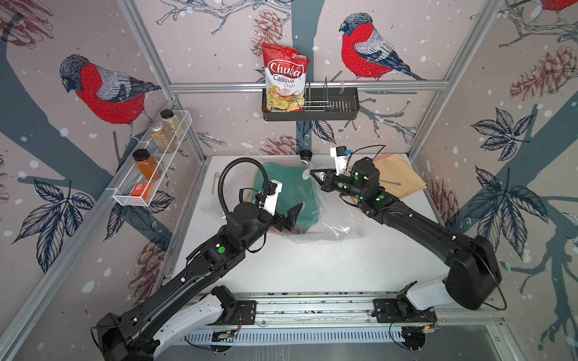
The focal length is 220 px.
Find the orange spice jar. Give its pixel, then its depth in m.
(146, 163), 0.674 m
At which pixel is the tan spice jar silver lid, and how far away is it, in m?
(161, 140), 0.767 m
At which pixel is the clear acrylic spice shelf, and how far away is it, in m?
(138, 184), 0.692 m
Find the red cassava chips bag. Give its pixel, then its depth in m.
(284, 67), 0.786 m
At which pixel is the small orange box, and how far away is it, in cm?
(141, 189), 68.5 cm
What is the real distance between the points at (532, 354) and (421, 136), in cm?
89.5
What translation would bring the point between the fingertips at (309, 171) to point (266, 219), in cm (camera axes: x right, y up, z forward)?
-12.7, -13.0, -16.8
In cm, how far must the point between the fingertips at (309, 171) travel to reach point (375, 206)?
25.6
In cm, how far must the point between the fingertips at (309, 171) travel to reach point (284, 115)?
30.5
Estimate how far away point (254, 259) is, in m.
0.869
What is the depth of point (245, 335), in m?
0.711
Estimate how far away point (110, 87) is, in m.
0.687
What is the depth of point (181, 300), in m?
0.443
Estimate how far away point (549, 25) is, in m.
0.582
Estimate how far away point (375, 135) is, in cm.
121.1
